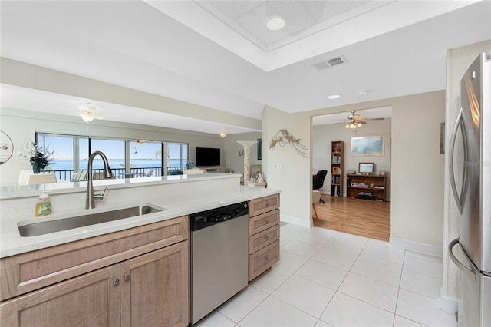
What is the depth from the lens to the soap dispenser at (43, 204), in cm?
131.1
